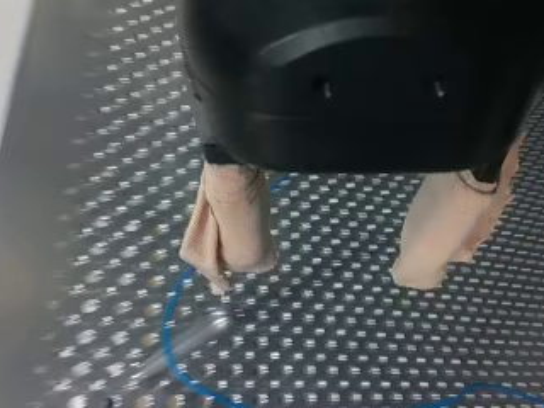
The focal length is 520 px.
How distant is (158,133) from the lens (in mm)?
425

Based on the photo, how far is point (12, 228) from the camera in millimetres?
350

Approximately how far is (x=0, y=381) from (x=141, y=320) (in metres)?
0.09

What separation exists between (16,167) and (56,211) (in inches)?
1.60

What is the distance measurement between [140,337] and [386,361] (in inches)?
7.94

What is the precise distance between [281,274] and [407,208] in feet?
0.54

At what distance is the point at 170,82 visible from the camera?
0.45 metres

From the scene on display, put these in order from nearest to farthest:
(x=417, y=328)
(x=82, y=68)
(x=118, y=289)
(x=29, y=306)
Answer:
(x=29, y=306) → (x=118, y=289) → (x=82, y=68) → (x=417, y=328)

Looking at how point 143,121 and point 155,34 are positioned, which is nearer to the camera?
point 143,121

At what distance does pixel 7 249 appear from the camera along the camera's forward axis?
0.34 m

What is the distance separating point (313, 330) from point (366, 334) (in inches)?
2.01

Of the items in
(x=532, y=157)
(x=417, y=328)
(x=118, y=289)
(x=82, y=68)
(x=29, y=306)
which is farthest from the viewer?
(x=532, y=157)

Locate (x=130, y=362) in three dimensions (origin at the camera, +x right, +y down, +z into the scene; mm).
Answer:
(-92, 104, 343)

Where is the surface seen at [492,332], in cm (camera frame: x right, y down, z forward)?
(21.5, 12.5, 48.8)

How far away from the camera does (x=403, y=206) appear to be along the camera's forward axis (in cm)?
50.5

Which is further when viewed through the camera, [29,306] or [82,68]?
[82,68]

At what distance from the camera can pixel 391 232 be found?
0.48 meters

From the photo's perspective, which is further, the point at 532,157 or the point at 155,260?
the point at 532,157

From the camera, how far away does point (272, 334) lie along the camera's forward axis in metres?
0.39

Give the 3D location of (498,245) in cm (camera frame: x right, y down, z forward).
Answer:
(24.5, 4.5, 54.2)

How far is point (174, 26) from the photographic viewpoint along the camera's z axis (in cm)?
48.0

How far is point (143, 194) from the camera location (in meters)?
0.40

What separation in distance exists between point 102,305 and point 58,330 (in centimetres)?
3.0
